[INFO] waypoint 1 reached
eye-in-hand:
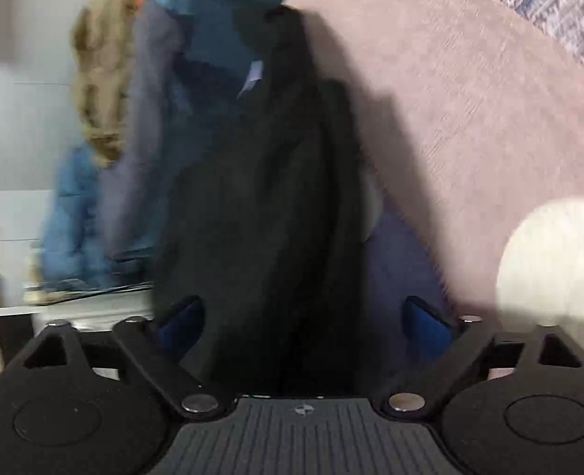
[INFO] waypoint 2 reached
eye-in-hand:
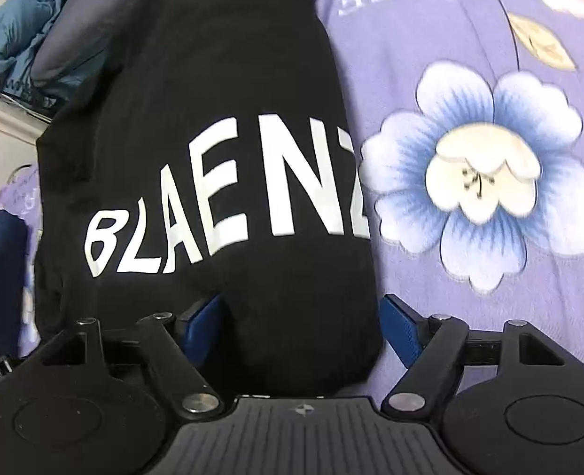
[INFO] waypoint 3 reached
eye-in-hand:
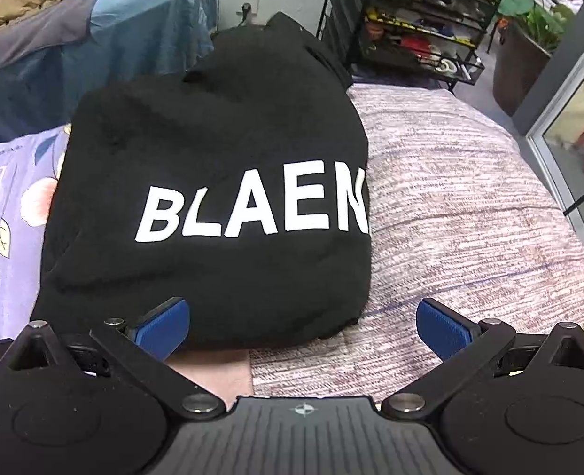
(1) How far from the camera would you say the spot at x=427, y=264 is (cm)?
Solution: About 30.0 centimetres.
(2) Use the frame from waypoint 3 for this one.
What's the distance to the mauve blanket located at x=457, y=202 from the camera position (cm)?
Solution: Looks like 33.3 centimetres.
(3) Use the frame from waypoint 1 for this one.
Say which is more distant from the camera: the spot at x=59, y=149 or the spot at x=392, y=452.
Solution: It would be the spot at x=59, y=149.
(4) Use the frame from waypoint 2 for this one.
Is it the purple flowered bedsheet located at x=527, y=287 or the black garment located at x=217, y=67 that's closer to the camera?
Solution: The purple flowered bedsheet is the nearer one.
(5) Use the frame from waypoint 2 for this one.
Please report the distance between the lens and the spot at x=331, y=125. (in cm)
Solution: The depth is 18.5 centimetres.
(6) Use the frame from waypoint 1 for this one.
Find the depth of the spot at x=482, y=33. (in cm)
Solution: Depth: 10.7 centimetres.
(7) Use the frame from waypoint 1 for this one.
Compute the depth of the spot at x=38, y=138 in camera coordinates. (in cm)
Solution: The spot at x=38, y=138 sits about 153.2 centimetres away.
